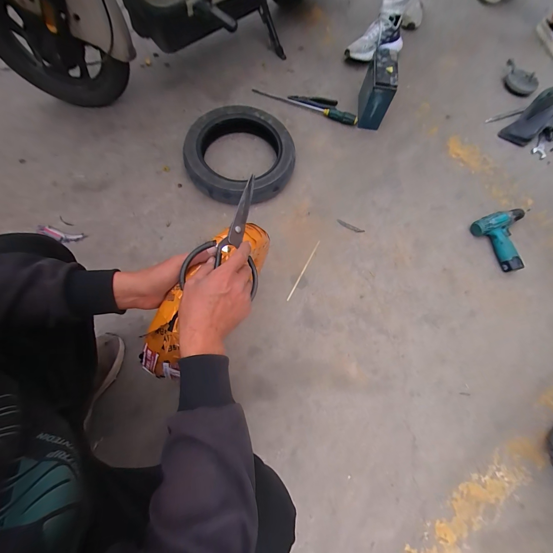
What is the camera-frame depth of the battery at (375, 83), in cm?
92.8
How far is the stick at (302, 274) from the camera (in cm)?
78.2
